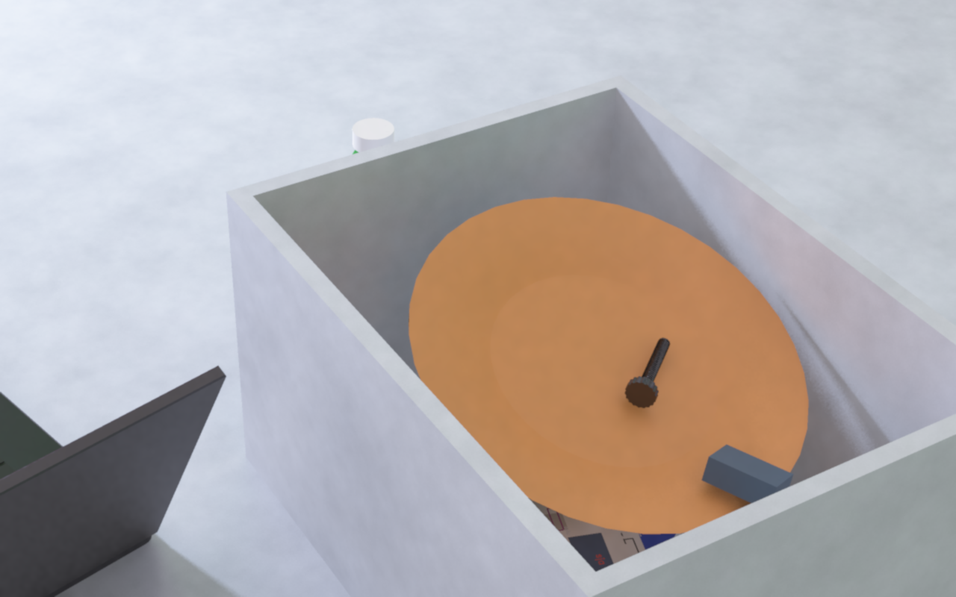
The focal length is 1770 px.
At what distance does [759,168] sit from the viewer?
1550mm

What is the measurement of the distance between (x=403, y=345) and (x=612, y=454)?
259 millimetres

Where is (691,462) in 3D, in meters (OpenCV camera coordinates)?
(0.124, 0.096, 1.032)

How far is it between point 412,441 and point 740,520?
189 mm

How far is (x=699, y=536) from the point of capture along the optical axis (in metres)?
0.864

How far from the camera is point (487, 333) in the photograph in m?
1.054

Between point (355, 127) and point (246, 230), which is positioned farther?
point (355, 127)

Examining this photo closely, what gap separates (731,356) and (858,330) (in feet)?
0.260

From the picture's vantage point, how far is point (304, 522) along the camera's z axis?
1164 millimetres

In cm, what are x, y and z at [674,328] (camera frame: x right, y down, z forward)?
(12.2, 1.9, 109.9)

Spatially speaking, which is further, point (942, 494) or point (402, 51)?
point (402, 51)

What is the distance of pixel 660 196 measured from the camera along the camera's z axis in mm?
1210

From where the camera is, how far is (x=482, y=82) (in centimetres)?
166.1

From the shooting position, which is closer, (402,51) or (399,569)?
(399,569)

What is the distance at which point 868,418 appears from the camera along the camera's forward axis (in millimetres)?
1082

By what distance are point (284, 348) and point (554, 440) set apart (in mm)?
188

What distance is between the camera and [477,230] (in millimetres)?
1091
